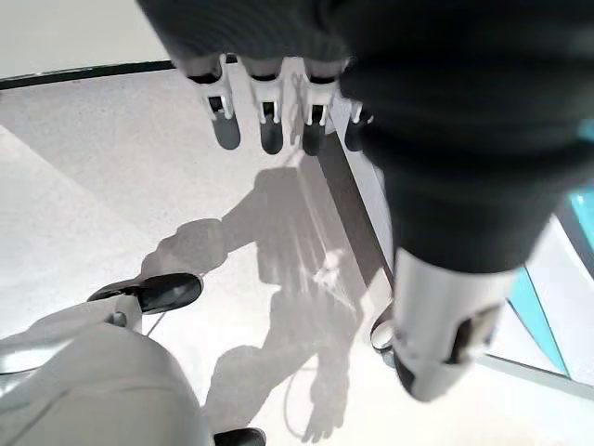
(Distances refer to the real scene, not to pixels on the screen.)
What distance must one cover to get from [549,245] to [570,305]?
6.0cm

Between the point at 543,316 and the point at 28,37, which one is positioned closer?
the point at 543,316

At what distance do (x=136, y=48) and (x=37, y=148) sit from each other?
9.77 inches

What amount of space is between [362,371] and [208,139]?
59.4cm

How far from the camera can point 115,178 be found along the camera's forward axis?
1.709 ft

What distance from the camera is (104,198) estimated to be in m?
0.506

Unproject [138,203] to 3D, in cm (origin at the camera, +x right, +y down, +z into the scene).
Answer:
(-28.3, -7.9, 52.6)

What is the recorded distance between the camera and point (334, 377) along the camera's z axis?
1.967 ft

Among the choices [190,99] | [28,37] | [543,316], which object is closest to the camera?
[543,316]

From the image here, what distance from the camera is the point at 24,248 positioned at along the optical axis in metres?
0.448

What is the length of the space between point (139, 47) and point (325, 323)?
0.641 m

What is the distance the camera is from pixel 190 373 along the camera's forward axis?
50.2 cm

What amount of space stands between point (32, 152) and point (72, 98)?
4.98 inches

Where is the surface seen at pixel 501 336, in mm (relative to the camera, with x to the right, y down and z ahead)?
(240, 103, 333)

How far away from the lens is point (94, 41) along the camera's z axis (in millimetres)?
483

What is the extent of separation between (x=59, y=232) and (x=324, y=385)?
554 millimetres

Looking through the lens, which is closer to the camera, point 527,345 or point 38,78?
point 527,345

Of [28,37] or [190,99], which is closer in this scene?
[28,37]

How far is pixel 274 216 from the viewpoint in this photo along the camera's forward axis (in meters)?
0.615

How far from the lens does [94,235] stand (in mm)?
488

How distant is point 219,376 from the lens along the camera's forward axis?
0.519 m

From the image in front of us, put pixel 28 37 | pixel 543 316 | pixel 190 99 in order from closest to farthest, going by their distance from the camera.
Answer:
pixel 543 316 → pixel 28 37 → pixel 190 99

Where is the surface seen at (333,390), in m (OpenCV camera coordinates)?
(0.084, 0.298, 0.595)
